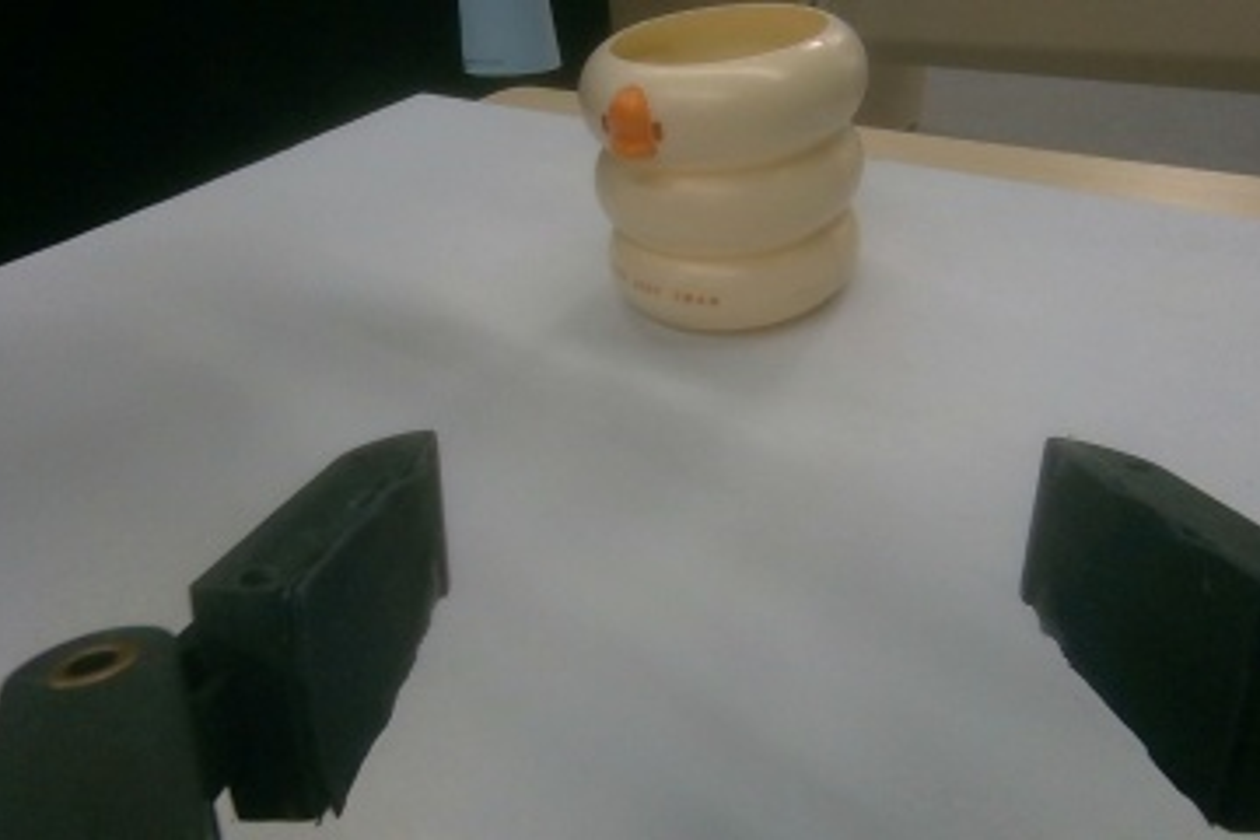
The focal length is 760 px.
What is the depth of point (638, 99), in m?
0.244
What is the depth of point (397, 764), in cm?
18.0
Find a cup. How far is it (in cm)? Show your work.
Pixel: (729, 166)
Opposite edges: (596, 168), (859, 168)
Span in the image = 859 - 596 = 263 px
True span ~ 9.6 cm
Depth = focal length * true span / span in the image = 760 * 9.6 / 263 = 27.7 cm
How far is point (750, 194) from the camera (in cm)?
26.1
